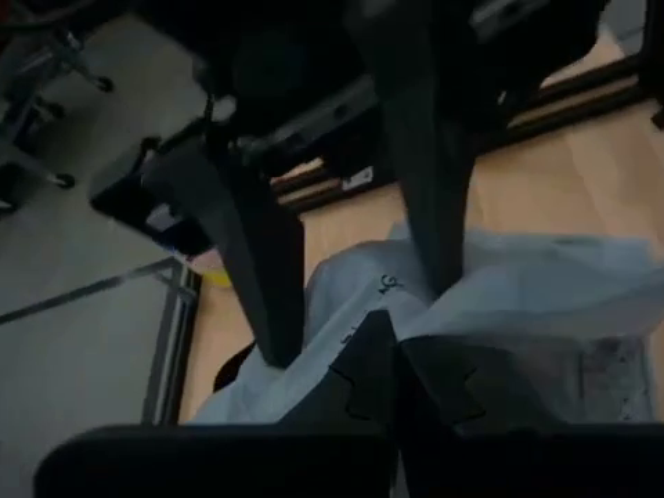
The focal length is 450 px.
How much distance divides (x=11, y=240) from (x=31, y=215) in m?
0.218

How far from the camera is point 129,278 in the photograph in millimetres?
2451

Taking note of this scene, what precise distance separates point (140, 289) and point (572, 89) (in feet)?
7.337

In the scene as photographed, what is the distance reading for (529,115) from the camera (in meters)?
0.627

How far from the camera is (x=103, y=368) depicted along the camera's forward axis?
85.50 inches

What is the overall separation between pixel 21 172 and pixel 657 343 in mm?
4593

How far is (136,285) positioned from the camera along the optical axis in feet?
7.871

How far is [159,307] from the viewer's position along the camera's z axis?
7.271 feet

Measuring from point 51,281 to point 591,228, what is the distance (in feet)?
10.004

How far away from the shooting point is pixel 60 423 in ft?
6.908

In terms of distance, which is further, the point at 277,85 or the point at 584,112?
the point at 584,112

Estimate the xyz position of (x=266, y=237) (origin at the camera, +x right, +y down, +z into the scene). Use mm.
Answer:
(-18, -3, 128)

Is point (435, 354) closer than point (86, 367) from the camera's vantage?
Yes

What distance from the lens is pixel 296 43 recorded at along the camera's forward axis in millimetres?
148

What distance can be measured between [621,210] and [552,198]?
0.262 ft

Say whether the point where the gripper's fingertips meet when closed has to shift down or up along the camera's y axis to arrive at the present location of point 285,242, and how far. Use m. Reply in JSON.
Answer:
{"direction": "up", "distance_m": 0.022}

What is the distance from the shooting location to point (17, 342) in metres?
2.617

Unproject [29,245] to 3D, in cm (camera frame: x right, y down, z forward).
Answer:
(-207.4, -2.3, 315.9)

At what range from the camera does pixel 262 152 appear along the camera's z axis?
0.506 feet

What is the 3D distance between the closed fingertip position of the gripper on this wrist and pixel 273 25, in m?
0.106

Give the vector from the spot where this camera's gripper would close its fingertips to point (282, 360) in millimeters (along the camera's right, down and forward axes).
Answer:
(-28, 9, 9)

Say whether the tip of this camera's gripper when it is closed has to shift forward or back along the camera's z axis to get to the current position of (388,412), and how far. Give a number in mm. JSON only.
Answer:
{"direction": "back", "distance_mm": 47}

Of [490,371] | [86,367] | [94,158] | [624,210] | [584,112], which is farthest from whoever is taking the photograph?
[94,158]

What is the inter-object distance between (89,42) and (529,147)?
5.549 meters

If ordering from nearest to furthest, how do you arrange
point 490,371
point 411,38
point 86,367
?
point 490,371, point 411,38, point 86,367

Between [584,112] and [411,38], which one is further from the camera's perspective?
[584,112]

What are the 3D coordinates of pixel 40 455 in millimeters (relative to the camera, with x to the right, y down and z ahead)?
(-1307, 931, 2051)
